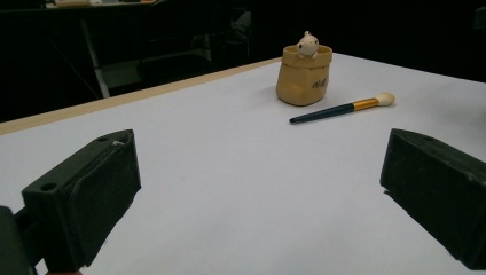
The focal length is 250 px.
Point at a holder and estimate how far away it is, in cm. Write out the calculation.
Pixel: (304, 76)
Edge pixels: (298, 106), (311, 35)
Apparent size = √((311 - 298)² + (106 - 35)²) = 72 px
Physical size ≈ 10.2 cm
Depth = focal length × physical size / apparent size = 250 × 10.2 / 72 = 35.4 cm
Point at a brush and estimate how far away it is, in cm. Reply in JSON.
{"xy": [343, 108], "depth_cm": 35.8}
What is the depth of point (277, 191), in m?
0.233
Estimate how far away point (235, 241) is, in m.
0.189
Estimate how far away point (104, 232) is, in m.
0.071
